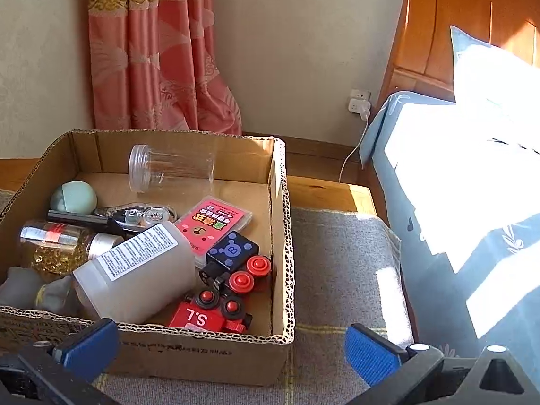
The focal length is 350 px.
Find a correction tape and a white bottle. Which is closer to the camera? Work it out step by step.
Correction tape: at (141, 215), depth ≈ 33.9 cm
White bottle: at (135, 271), depth ≈ 23.5 cm
Depths: 23.5 < 33.9
Closer to the camera: white bottle
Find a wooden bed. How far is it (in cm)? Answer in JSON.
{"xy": [495, 36], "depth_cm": 87.7}
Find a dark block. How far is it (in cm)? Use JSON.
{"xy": [233, 251], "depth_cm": 29.1}
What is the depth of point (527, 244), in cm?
56.8
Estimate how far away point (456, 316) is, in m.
0.637
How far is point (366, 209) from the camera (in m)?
0.427
